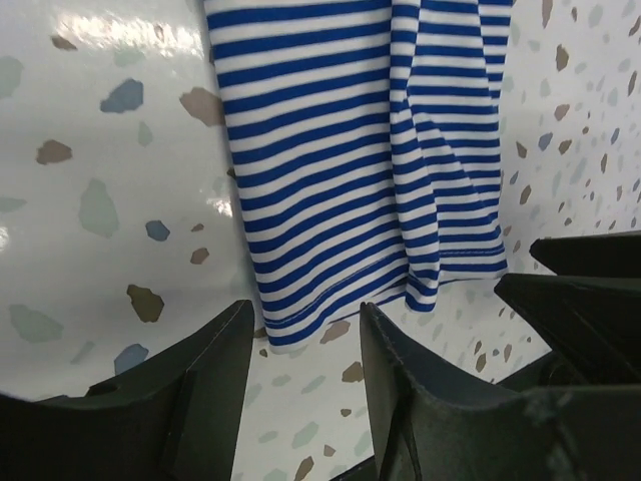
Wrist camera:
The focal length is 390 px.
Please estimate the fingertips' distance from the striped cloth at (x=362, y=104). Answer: 0.097 meters, roughly.
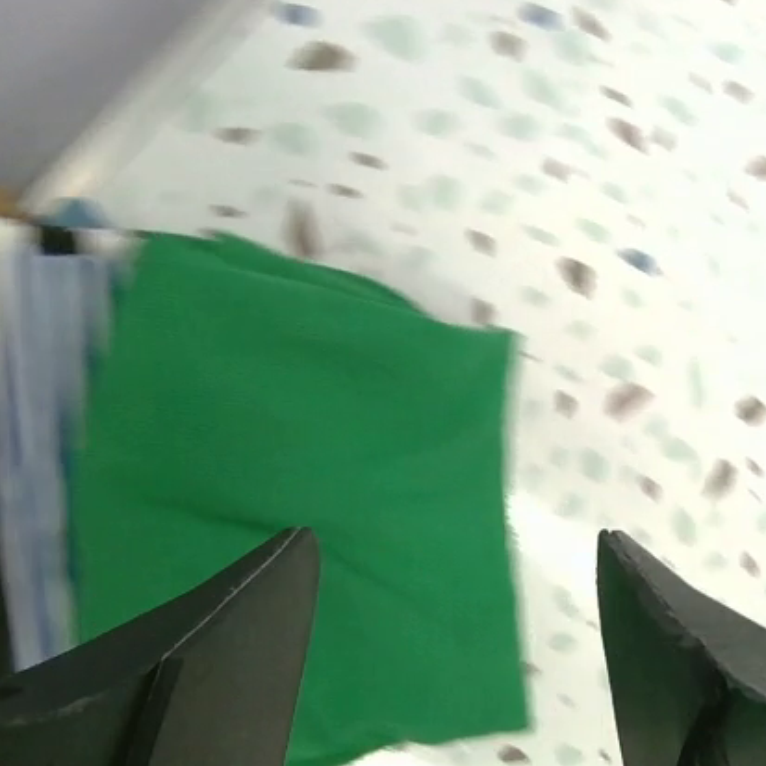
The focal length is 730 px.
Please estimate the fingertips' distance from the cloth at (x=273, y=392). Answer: 0.159 meters, roughly.
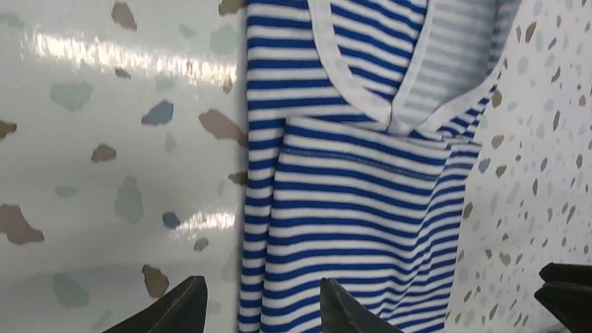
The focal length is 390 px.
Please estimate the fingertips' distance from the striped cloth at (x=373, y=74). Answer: 0.155 meters, roughly.
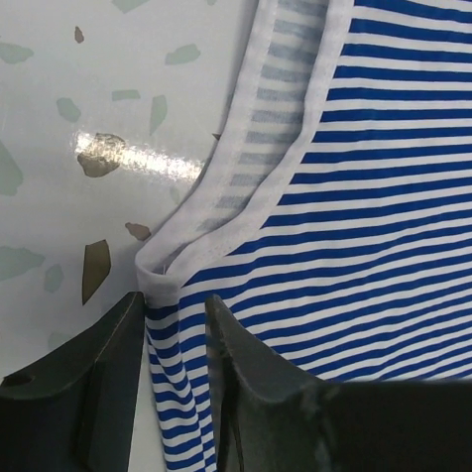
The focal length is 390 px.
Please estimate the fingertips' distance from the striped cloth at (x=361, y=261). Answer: 0.113 meters, roughly.
